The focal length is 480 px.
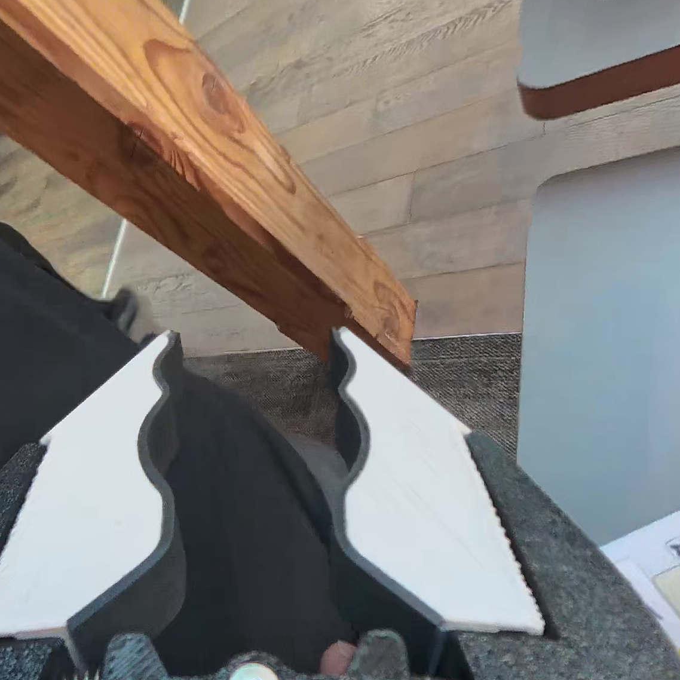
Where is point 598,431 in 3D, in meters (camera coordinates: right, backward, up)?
(0.168, -0.359, -0.066)

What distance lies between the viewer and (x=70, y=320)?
21.2 centimetres

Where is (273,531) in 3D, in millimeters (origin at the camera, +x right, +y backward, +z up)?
(-37, -242, -102)

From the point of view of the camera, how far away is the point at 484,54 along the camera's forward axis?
146.4cm

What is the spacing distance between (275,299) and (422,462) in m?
0.821

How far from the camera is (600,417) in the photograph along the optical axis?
0.362 m

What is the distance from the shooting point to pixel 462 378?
1128 mm

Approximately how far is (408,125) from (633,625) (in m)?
1.570

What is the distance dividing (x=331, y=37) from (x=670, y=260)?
1795 mm

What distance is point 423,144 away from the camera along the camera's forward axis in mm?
1444

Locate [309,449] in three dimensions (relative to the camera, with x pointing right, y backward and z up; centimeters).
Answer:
(-2.7, -34.6, -8.2)

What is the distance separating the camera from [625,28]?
0.376m

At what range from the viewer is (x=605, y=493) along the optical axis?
342mm

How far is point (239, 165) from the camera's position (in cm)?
67.1

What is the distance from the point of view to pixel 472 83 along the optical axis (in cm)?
144.5
